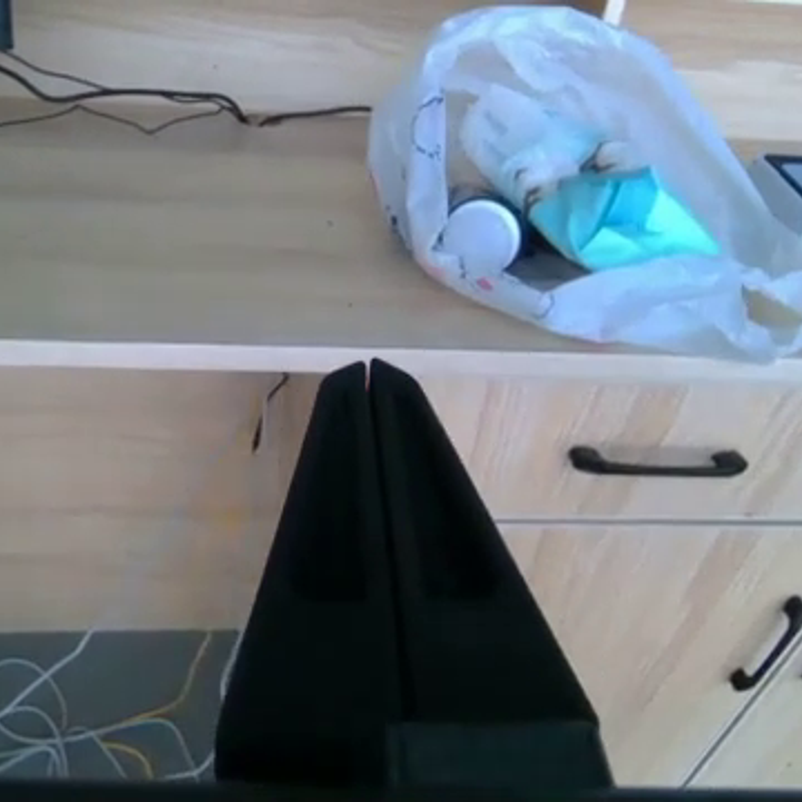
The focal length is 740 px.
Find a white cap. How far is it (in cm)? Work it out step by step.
Pixel: (482, 237)
Edges: (455, 208), (512, 265)
Apparent size = √((512 - 455)² + (265 - 208)²) = 81 px
Actual size ≈ 5.6 cm
Distance from the camera = focal length · actual size / apparent size = 740 · 5.6 / 81 = 51.2 cm
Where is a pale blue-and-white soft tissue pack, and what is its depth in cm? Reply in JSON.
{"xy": [542, 110], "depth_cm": 54.3}
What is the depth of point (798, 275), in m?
0.470
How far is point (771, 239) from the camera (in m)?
0.498
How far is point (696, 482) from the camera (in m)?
0.552
